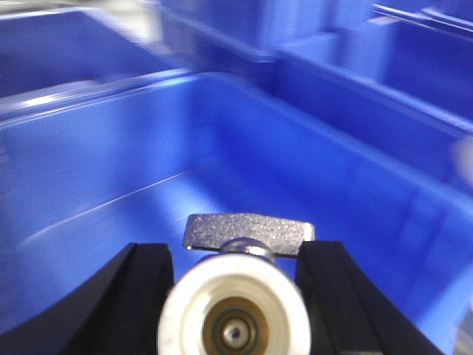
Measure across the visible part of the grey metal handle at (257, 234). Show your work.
Physical size ≈ 4.0 cm
Opposite edges: (186, 228), (314, 239)
Size in pixels = sqrt((314 - 186)^2 + (239 - 228)^2) = 128 px
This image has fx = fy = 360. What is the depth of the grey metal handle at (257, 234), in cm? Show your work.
Depth = focal length * physical size / size in pixels = 360 * 4.0 / 128 = 11.2 cm
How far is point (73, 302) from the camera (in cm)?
7.8
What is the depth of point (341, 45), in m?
0.72
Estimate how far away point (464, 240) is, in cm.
32.8
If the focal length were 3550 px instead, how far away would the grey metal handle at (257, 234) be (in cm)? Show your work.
Depth = focal length * physical size / size in pixels = 3550 * 4.0 / 128 = 110.9 cm
